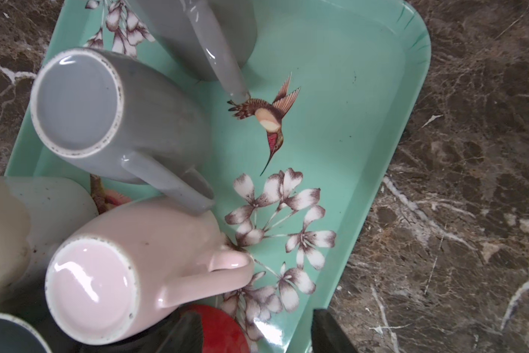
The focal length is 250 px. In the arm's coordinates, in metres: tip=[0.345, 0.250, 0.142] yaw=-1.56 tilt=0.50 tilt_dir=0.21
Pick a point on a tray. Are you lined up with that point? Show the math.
Tray: pixel (417, 49)
Where the gripper would land: (273, 247)
Offset right in the image: about 0.114 m
Offset up in the image: about 0.151 m
Image right, in the arm's axes = (cos(yaw), sin(yaw)) = (cos(-1.56), sin(-1.56)) = (0.011, -1.000)
Image up, in the arm's axes = (-sin(yaw), cos(yaw)) = (1.000, 0.011)
Move = offset right * image right + offset up * image up = 0.114 * (0.011, -1.000) + 0.151 * (1.000, 0.011) = (0.152, -0.112) m
New position = tip + move = (0.345, 0.250) + (0.152, -0.112) = (0.497, 0.138) m
Distance to move = sqrt(0.152^2 + (-0.112)^2) = 0.189 m
Lined up (within 0.02 m)? 0.189 >= 0.02, so no
